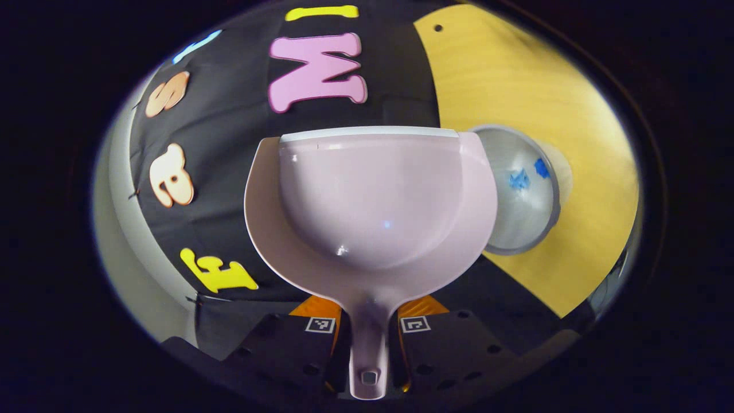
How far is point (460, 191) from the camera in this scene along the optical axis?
141 mm

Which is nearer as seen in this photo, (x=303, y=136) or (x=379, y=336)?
(x=379, y=336)

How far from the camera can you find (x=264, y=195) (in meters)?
0.129

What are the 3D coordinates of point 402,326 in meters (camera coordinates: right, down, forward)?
(0.014, 0.059, 0.067)

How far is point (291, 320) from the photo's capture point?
0.221ft

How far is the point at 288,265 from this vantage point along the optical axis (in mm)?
113

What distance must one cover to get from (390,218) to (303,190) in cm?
7.5

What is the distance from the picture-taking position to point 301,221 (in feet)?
0.471

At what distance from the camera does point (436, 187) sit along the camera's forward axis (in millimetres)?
142

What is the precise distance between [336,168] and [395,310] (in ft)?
0.394

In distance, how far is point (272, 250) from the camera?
11.3 cm

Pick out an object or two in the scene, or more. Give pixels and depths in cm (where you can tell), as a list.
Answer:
- white garbage bin [522, 189]
- pale pink dustpan [373, 206]: 14.3 cm

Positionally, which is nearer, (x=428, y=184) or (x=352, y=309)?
(x=352, y=309)

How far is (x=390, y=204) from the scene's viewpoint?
14.3 cm

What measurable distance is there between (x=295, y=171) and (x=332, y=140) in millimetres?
43

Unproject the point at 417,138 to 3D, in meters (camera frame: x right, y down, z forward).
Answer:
(0.037, -0.065, 0.135)

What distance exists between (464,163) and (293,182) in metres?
0.146
